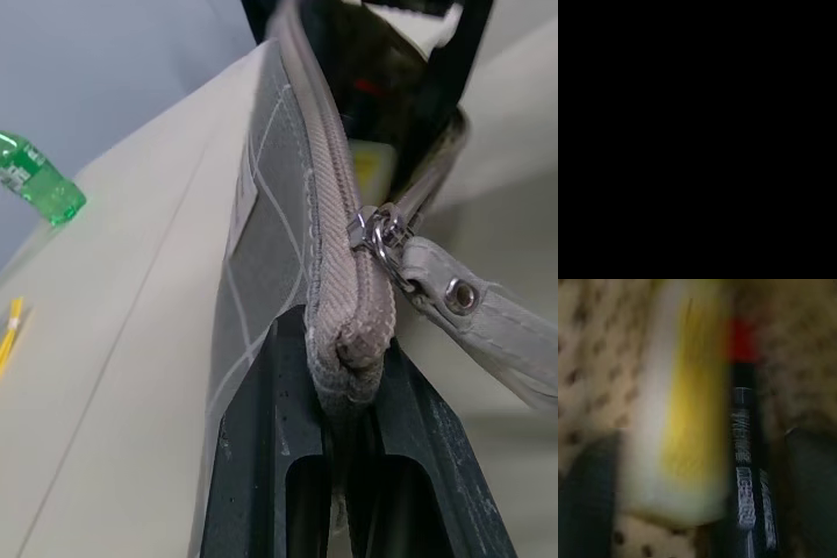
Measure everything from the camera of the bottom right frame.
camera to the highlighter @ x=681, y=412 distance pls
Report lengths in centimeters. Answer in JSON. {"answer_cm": 10.4}
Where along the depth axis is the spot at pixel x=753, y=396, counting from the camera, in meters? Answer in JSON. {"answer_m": 0.112}
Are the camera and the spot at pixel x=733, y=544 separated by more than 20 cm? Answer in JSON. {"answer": false}
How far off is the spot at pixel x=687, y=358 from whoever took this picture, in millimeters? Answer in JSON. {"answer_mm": 110}
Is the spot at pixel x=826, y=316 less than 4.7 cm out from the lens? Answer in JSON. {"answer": false}
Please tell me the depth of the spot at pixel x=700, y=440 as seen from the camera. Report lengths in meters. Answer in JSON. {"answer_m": 0.103}
